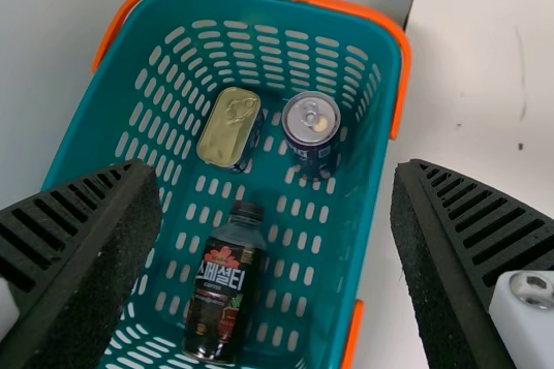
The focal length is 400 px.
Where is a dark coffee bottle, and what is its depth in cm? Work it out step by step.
Position in the image: (235, 249)
Edges: (206, 360), (246, 202)
Size in the image = √((246 − 206)² + (360 − 202)²) = 163 px
Physical size ≈ 16.2 cm
Depth = focal length × physical size ÷ size in the image = 400 × 16.2 ÷ 163 = 39.8 cm
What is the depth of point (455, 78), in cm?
39.8
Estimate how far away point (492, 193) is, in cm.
9.7
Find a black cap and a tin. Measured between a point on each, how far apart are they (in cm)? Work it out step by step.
Black cap: at (242, 208), depth ≈ 45.3 cm
Tin: at (227, 141), depth ≈ 48.8 cm
Gap in the image plane ≈ 7.8 cm
Depth gap = 48.8 − 45.3 = 3.5 cm
Straight-line distance = √(gap in the image plane² + depth gap²) = √(7.8² + 3.5²) = 8.5 cm
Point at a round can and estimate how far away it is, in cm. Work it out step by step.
Position in the image: (310, 115)
Edges: (284, 131), (338, 136)
Size in the image = √((338 − 284)² + (136 − 131)²) = 54 px
Physical size ≈ 5.1 cm
Depth = focal length × physical size ÷ size in the image = 400 × 5.1 ÷ 54 = 37.8 cm
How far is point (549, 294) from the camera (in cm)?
6.4
